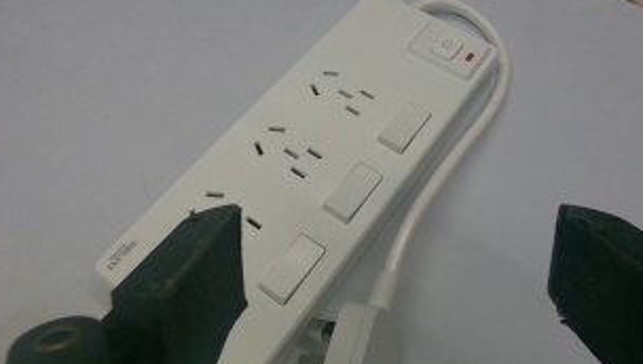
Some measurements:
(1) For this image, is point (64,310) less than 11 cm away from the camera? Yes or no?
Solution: No
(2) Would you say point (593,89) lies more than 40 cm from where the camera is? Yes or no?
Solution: No
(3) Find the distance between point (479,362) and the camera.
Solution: Approximately 19.2 cm
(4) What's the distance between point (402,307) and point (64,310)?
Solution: Approximately 15.4 cm
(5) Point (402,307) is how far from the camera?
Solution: Approximately 20.6 cm
